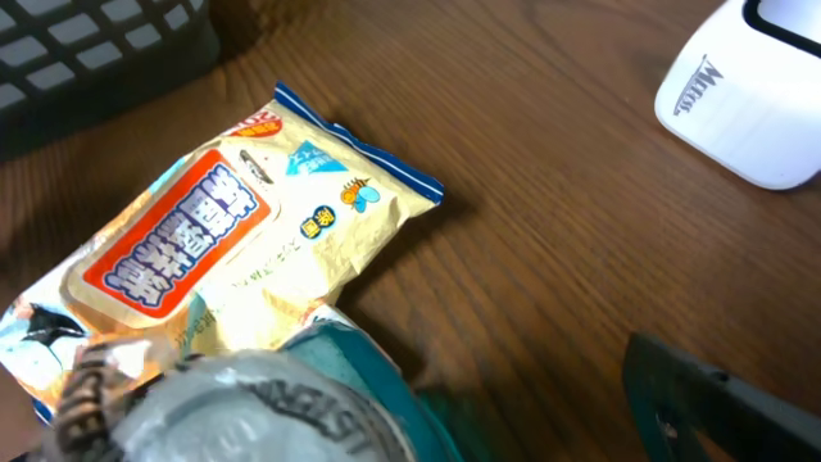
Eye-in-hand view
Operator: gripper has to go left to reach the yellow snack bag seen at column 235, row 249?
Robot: Yes.
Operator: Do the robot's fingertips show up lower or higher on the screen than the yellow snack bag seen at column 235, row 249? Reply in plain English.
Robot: In the picture, the robot's fingertips appear lower than the yellow snack bag seen at column 235, row 249.
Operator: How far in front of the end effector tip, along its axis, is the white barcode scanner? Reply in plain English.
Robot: 14.2 centimetres ahead.
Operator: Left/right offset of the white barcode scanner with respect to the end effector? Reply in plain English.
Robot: Should be 16.3 centimetres to the right.
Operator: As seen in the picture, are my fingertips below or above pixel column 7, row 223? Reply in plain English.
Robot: The fingertips appear below pixel column 7, row 223 in the picture.
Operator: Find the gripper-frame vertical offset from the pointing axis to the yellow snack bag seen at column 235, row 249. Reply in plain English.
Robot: You'd move 2.5 centimetres down.
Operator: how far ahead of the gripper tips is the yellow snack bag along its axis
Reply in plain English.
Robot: 11.4 centimetres or so.
